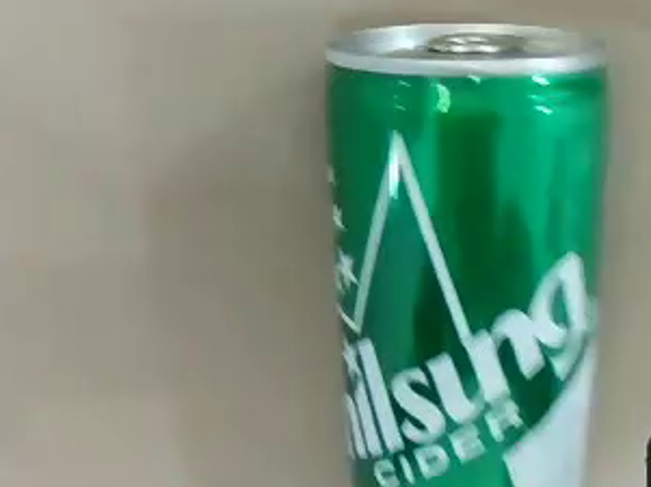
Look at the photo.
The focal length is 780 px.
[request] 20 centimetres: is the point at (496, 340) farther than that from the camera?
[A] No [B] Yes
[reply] A
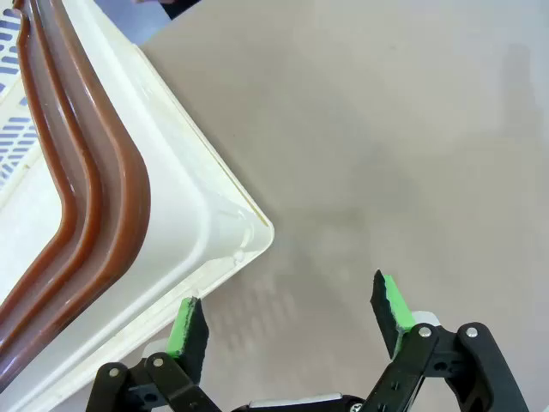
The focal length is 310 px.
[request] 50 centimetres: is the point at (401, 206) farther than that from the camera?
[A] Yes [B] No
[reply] B
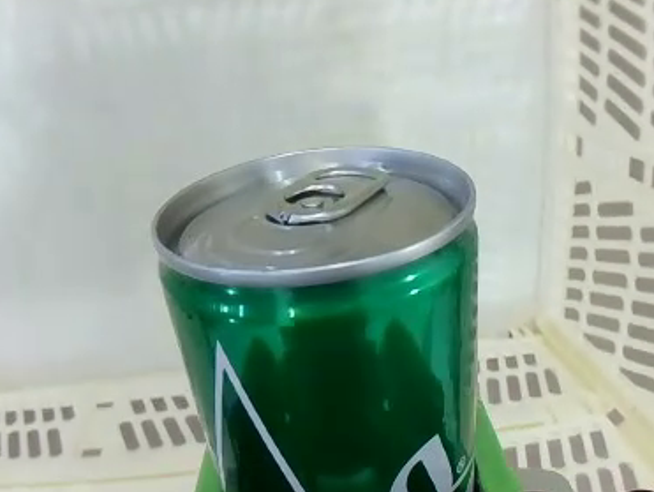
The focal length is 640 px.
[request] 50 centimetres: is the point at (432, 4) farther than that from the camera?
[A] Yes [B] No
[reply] B
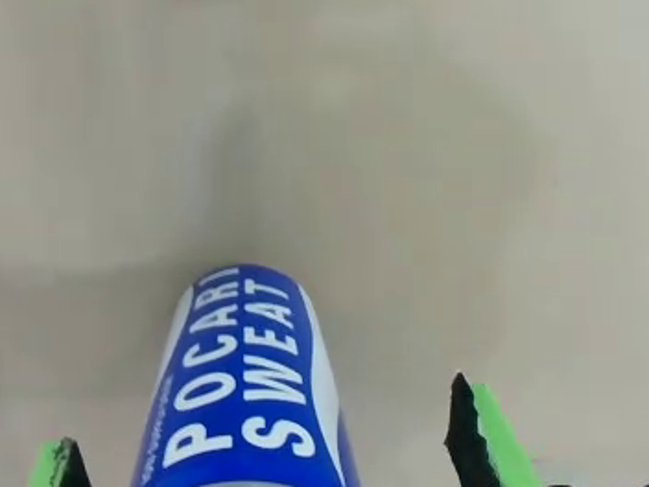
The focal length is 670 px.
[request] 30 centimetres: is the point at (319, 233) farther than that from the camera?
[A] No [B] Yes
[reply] A
